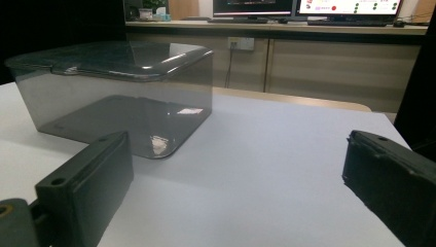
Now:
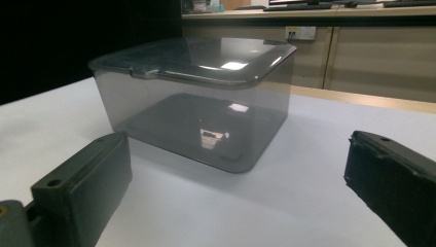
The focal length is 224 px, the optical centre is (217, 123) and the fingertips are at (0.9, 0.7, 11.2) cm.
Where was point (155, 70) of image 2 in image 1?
[76, 66]
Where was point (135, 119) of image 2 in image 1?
[64, 120]
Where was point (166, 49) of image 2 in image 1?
[91, 50]
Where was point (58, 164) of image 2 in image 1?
out of view
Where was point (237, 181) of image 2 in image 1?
[157, 165]
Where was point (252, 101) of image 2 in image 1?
[166, 93]
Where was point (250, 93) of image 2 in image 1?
[163, 86]
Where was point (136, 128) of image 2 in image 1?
[64, 127]
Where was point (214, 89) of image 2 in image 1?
[128, 82]
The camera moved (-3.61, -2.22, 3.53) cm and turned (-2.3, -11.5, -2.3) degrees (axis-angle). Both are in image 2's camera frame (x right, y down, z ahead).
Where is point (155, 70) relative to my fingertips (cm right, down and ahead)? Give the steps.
Same point in image 1: (76, 66)
Lens distortion: small, but the parallax is too slight for a reliable depth
Depth ≈ 22.4 cm
Right of the camera = (x - centre x) × depth / focal length = (155 - 217) × 22.4 / 224 = -6.2 cm
Down from the camera = (y - centre y) × depth / focal length = (70 - 123) × 22.4 / 224 = -5.3 cm
Offset = (right, down, depth) - fingertips = (-6.2, -5.3, 22.4) - (0.9, 0.7, 11.2) = (-7.1, -6.0, 11.2) cm
Between the fingers? no
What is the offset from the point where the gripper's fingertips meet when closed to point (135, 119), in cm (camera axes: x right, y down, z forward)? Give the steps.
Same point in image 1: (64, 120)
Lens distortion: small, but the parallax is too slight for a reliable depth
Depth ≈ 28.3 cm
Right of the camera = (x - centre x) × depth / focal length = (135 - 217) × 28.3 / 224 = -10.4 cm
Down from the camera = (y - centre y) × depth / focal length = (119 - 123) × 28.3 / 224 = -0.5 cm
Offset = (right, down, depth) - fingertips = (-10.4, -0.5, 28.3) - (0.9, 0.7, 11.2) = (-11.3, -1.2, 17.1) cm
Between the fingers? no
